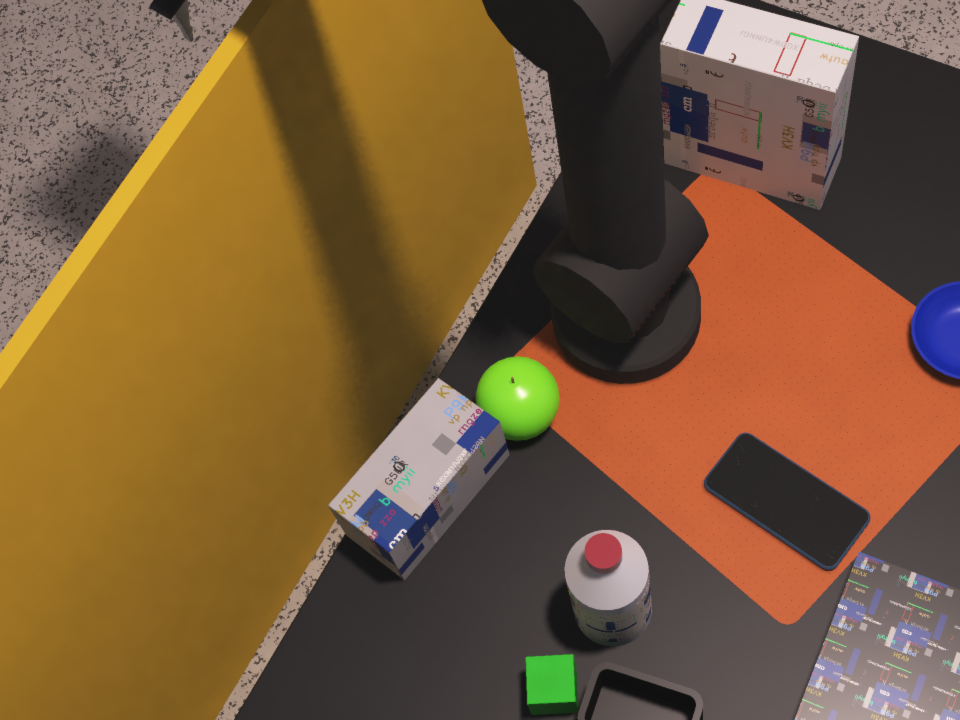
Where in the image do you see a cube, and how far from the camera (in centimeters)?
(552, 684), 133.5 centimeters

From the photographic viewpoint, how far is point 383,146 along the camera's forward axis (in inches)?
70.60

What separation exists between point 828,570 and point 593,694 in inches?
9.45

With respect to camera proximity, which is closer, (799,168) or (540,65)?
(540,65)

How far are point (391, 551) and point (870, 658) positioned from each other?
418 mm

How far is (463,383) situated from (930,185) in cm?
50.0

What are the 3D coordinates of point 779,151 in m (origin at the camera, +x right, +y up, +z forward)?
(0.284, 0.197, 1.485)

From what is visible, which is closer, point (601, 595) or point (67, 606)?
point (601, 595)

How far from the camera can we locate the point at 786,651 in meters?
1.363

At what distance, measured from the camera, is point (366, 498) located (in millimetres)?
1387

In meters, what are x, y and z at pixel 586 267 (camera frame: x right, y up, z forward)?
(0.091, 0.079, 1.345)

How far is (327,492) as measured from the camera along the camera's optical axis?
206.7 cm

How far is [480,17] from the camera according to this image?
1.892 m

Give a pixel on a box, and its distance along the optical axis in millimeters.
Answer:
[755,98], 1426 millimeters

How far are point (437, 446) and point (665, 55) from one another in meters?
0.411

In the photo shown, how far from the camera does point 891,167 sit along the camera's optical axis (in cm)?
155.7

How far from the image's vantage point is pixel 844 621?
1.342m

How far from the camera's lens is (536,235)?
5.165 ft

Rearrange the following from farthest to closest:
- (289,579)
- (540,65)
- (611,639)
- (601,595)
(289,579) → (611,639) → (601,595) → (540,65)
